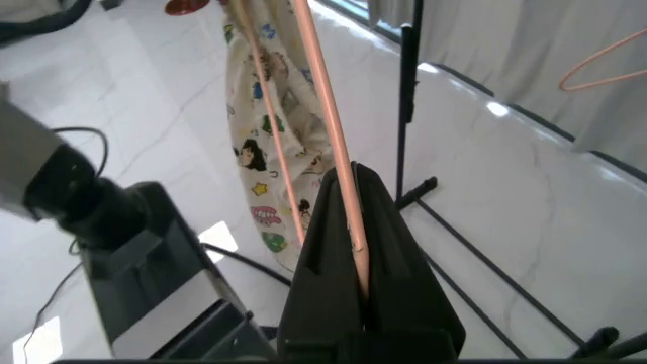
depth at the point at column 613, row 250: 1.11 m
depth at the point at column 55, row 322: 1.18 m
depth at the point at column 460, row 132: 1.53 m
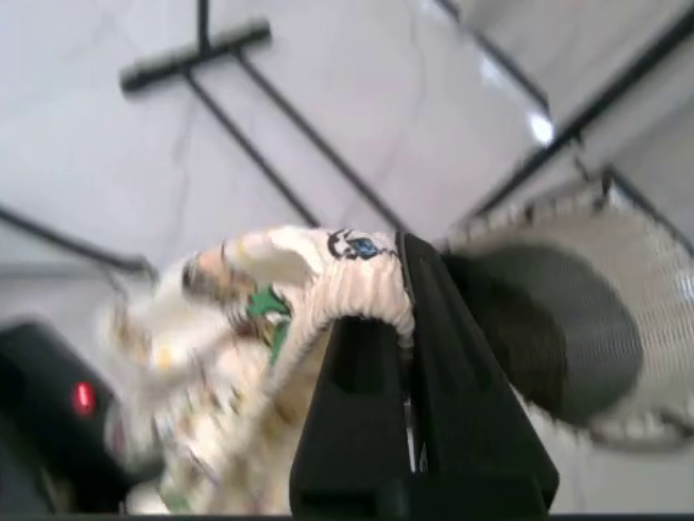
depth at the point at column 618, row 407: 0.71 m
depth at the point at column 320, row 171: 1.10 m
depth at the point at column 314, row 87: 1.19 m
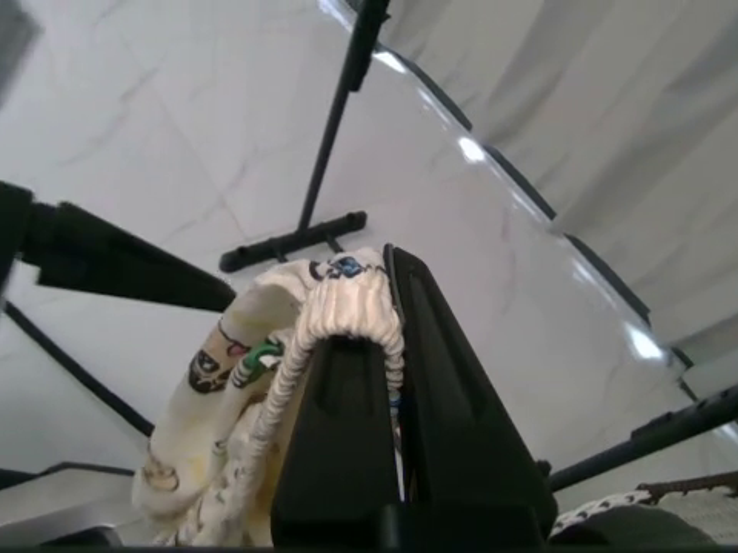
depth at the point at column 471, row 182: 1.56 m
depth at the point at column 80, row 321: 0.94 m
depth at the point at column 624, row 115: 1.33 m
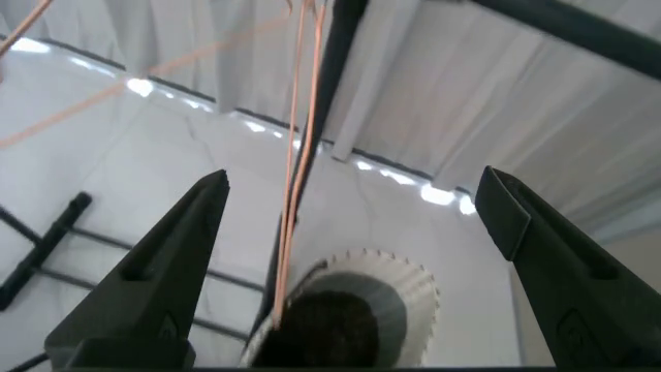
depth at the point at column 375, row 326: 1.03 m
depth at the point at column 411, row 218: 1.43 m
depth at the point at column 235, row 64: 1.31 m
